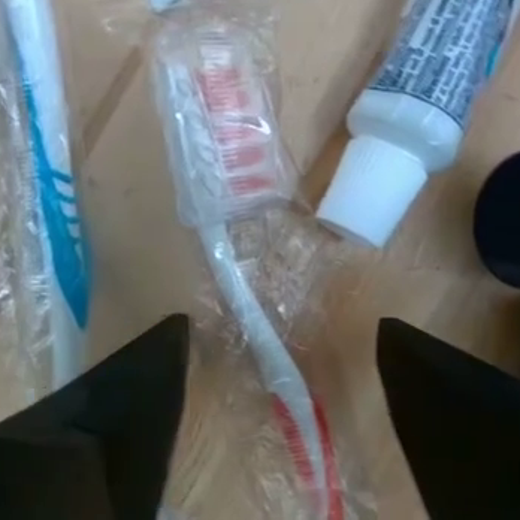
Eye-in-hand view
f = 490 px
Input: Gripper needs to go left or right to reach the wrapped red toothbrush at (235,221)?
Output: That's left.
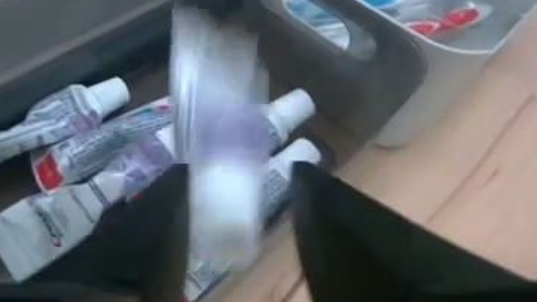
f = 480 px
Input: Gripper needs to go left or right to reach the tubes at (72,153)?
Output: That's left.
